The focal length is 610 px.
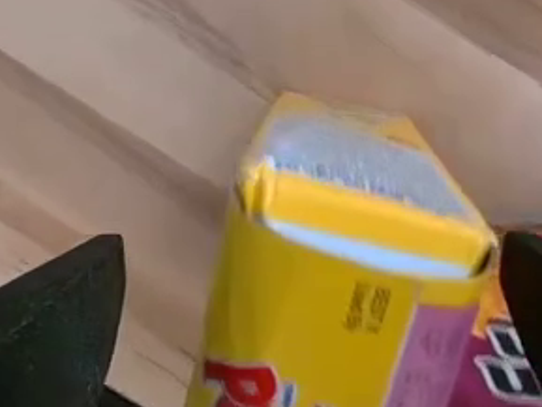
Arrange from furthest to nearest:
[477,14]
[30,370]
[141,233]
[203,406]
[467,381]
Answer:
[141,233], [477,14], [467,381], [203,406], [30,370]

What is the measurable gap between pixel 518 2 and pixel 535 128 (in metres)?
0.041

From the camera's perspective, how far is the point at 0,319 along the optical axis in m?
0.071

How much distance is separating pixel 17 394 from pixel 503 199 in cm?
17.6

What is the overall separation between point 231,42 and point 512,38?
9.1 cm

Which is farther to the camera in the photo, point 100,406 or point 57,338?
point 100,406

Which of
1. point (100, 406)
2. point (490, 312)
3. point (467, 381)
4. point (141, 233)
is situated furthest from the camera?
point (100, 406)

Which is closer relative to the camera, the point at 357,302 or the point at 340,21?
the point at 357,302

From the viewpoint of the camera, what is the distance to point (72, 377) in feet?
0.279

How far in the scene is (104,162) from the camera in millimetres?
220

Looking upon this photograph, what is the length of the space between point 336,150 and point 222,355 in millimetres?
42

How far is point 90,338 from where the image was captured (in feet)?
0.298

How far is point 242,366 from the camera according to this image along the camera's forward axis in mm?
91

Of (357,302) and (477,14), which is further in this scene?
(477,14)

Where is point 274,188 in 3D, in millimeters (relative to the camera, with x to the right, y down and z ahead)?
(1, -2, 88)

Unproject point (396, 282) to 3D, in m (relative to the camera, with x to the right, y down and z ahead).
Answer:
(0.017, 0.011, 0.085)

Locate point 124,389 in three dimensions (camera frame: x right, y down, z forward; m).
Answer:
(-0.058, 0.074, 0.248)

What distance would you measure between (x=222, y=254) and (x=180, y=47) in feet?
0.424

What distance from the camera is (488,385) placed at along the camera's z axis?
0.122 m

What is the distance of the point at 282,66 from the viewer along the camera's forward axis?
7.96 inches

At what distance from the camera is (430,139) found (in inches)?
8.04

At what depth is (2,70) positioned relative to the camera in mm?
213
